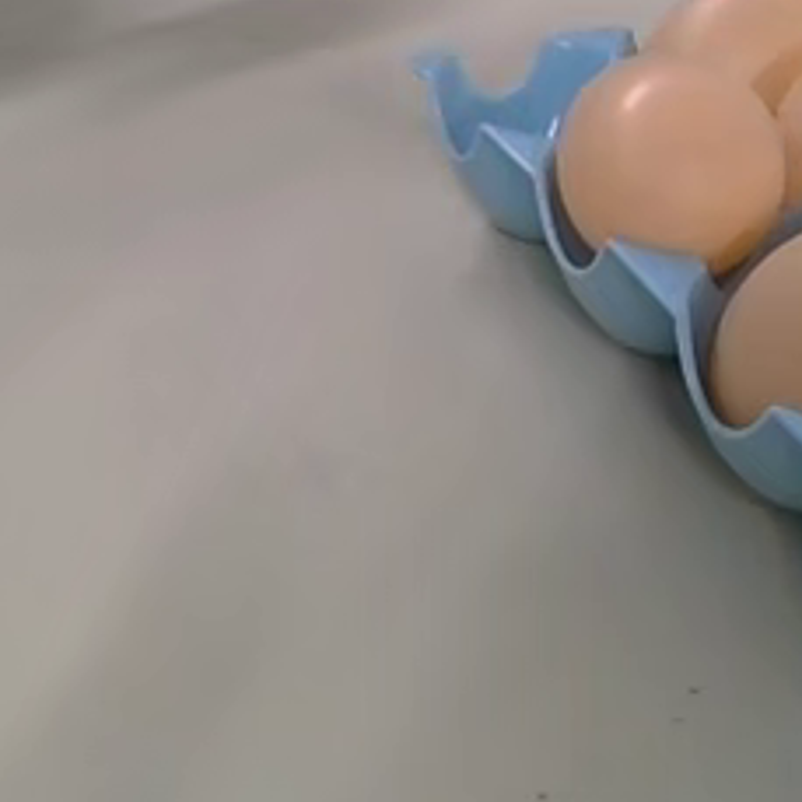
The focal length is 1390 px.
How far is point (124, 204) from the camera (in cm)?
30.7
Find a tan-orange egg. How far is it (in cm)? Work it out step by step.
Pixel: (667, 148)
Edge pixels: (558, 137), (781, 182)
Size in pixels = √((781 - 558)² + (182 - 137)²) = 227 px
Physical size ≈ 4.2 cm
Distance = focal length × physical size / size in pixels = 1390 × 4.2 / 227 = 25.7 cm
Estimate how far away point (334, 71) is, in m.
0.38
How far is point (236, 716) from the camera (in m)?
0.20
